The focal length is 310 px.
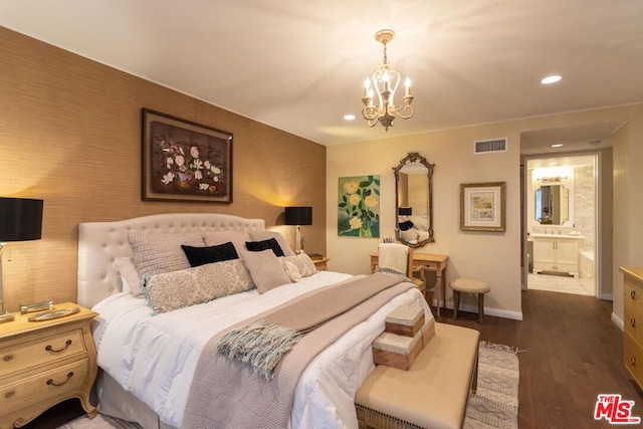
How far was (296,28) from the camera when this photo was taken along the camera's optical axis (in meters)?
2.02

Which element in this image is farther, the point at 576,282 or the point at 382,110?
the point at 576,282

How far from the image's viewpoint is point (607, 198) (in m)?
4.77

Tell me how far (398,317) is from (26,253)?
2472 mm

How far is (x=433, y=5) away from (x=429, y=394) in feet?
6.81

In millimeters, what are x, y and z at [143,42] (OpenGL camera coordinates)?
(-1254, 1208, -2201)

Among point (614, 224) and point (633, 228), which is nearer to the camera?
point (633, 228)

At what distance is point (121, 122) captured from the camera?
2604 mm

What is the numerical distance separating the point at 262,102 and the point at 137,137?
1.27 meters

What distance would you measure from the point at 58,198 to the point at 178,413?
5.78ft

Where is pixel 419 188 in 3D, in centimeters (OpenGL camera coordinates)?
(143, 38, -459)

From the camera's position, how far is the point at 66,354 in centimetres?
193

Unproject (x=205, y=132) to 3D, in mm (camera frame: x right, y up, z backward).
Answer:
(-1203, 854, -3244)

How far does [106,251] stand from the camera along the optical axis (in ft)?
7.93

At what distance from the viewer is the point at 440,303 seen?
4434mm

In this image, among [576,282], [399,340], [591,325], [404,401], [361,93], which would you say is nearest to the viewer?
[404,401]

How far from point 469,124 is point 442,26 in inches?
96.6

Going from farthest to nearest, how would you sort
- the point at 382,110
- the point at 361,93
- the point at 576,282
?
1. the point at 576,282
2. the point at 361,93
3. the point at 382,110

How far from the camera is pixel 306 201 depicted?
490cm

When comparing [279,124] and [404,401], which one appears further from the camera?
[279,124]

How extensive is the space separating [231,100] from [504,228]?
363cm

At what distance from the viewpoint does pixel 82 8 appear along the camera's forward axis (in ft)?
6.03

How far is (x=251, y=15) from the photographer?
1893mm
